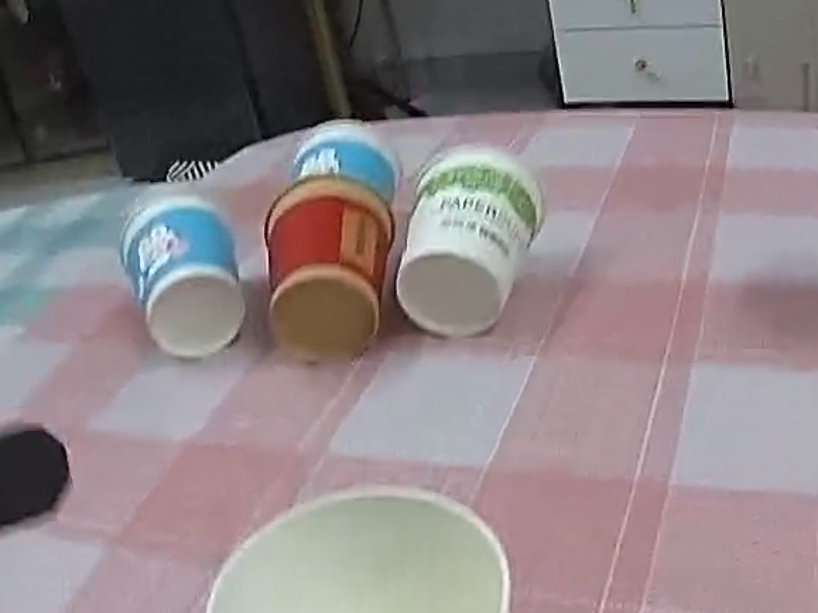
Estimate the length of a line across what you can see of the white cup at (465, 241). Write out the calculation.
Physical size ≈ 6.0 cm
Endpoints: (409, 228), (526, 255)
Apparent size = √((526 − 409)² + (255 − 228)²) = 120 px
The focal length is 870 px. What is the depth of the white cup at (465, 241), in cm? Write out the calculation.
Depth = focal length × physical size / apparent size = 870 × 6.0 / 120 = 43.5 cm
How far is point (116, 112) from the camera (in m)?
2.056
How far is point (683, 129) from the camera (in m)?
0.604
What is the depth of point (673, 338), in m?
0.402
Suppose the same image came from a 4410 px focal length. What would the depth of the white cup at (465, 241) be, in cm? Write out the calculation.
Depth = focal length × physical size / apparent size = 4410 × 6.0 / 120 = 220.5 cm
